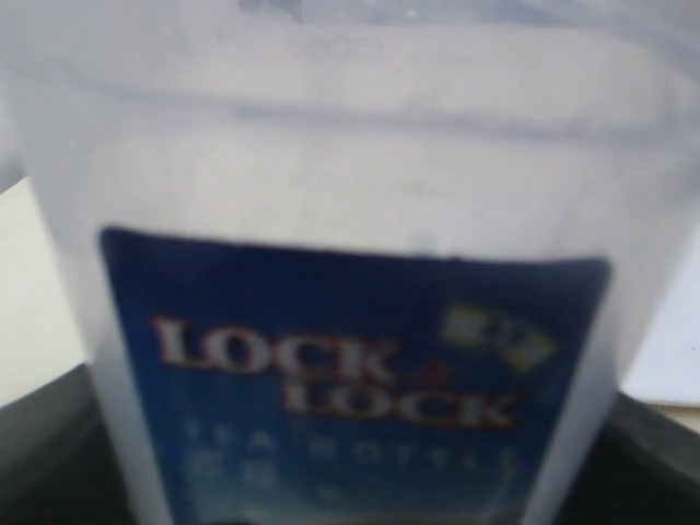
Prompt: does the spot at (15, 185) exceed 100 centimetres in distance from the camera
True or false?
Response: False.

Prompt: between the spot at (696, 387) and the spot at (46, 287) which is further from camera
Response: The spot at (46, 287).

Prompt: Which of the spot at (693, 302) and the spot at (34, 247) is at the greater distance from the camera?
Response: The spot at (34, 247).

Prompt: Give me the range from the camera to the spot at (46, 324).
Response: 32.0 centimetres.

Prompt: How far apart, point to point, are the spot at (46, 287) and the spot at (693, 302)?
Response: 37.7 centimetres.

